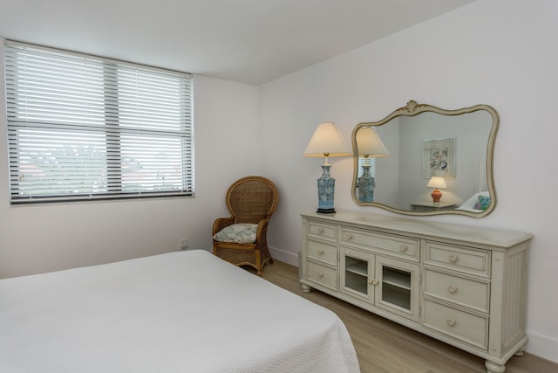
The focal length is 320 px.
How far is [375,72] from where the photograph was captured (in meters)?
3.06

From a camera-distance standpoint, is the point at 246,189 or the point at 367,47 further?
the point at 246,189

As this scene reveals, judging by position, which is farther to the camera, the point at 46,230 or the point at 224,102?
the point at 224,102

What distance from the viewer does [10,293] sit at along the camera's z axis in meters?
1.71

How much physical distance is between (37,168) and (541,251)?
4243 mm

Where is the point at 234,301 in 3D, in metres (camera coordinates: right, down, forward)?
(-0.22, 0.56, 1.57)

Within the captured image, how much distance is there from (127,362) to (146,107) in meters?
3.27

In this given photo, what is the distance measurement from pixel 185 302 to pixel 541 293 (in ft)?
7.31

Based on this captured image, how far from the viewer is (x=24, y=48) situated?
120 inches

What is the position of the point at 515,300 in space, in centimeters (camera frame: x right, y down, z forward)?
(149, 71, 202)

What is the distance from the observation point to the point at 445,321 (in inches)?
82.9

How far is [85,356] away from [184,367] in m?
0.38

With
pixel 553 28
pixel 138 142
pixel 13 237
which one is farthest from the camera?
pixel 138 142

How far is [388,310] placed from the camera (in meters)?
2.44

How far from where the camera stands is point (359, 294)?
2.67m

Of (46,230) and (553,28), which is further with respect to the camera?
(46,230)

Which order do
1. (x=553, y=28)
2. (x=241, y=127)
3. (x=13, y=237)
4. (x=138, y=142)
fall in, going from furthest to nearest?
(x=241, y=127)
(x=138, y=142)
(x=13, y=237)
(x=553, y=28)

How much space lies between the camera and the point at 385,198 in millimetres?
2980

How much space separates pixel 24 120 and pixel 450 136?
3.81m

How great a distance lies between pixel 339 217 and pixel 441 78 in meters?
1.40

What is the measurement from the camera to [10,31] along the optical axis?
2.81 m

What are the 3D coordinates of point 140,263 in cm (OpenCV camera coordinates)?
(-94, 52, 220)

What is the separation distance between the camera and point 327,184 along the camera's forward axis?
3145mm
